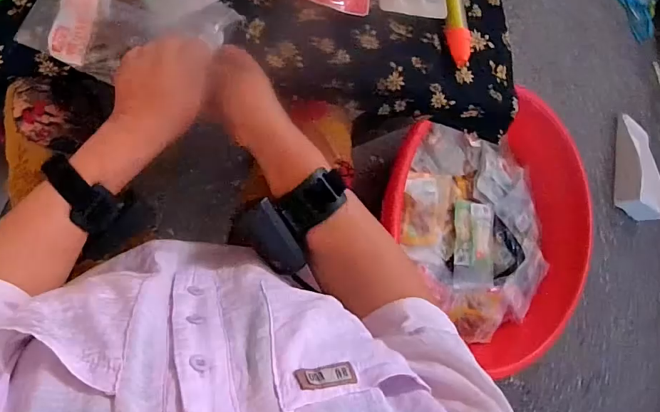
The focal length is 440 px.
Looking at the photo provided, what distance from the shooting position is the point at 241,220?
365 millimetres

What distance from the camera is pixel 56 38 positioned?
1.132 feet

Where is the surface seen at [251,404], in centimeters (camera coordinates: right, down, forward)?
(-3.5, 10.3, 20.7)

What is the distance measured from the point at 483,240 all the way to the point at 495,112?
19.65 inches

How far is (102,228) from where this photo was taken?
0.319 meters

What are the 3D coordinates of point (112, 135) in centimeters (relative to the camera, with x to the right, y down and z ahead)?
(-16.5, -5.4, 30.1)

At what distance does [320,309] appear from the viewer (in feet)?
0.962

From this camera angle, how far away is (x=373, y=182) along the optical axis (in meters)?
0.977

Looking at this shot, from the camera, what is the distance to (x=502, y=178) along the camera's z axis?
1027mm

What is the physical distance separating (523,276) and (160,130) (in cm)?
98.7

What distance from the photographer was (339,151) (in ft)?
1.570

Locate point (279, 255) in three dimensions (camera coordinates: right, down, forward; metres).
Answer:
(-0.042, 0.042, 0.366)

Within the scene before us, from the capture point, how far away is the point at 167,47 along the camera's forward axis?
1.070ft

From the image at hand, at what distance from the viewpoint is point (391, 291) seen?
0.361 m
